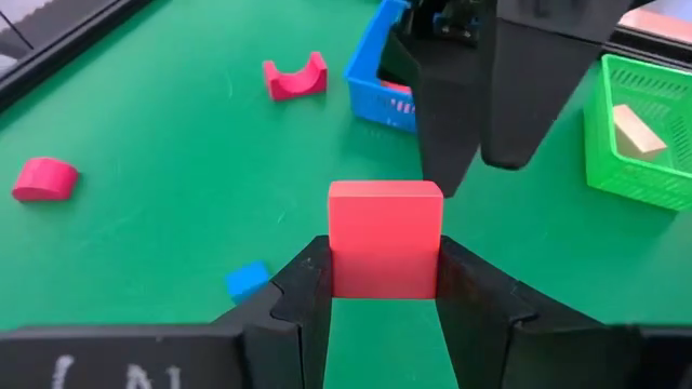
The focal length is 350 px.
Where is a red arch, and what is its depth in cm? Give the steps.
Pixel: (294, 78)
Opposite edges: (265, 82), (326, 71)
Span in pixels = √((326 − 265)² + (82 − 71)²) = 62 px
True span ≈ 6.4 cm
Depth = focal length × true span ÷ span in pixels = 350 × 6.4 ÷ 62 = 36.1 cm
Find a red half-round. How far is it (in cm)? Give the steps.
Pixel: (43, 178)
Opposite edges: (45, 158), (45, 200)
Span in pixels = 200 − 158 = 42 px
True span ≈ 3.4 cm
Depth = focal length × true span ÷ span in pixels = 350 × 3.4 ÷ 42 = 28.3 cm
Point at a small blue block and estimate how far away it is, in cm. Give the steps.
Pixel: (247, 282)
Opposite edges: (227, 291), (267, 271)
Span in pixels = √((267 − 227)² + (291 − 271)²) = 45 px
True span ≈ 3.2 cm
Depth = focal length × true span ÷ span in pixels = 350 × 3.2 ÷ 45 = 24.9 cm
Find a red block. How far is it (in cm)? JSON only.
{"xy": [386, 231], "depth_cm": 9.5}
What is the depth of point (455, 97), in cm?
14.5
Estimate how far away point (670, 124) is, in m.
0.366
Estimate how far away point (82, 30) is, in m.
0.380
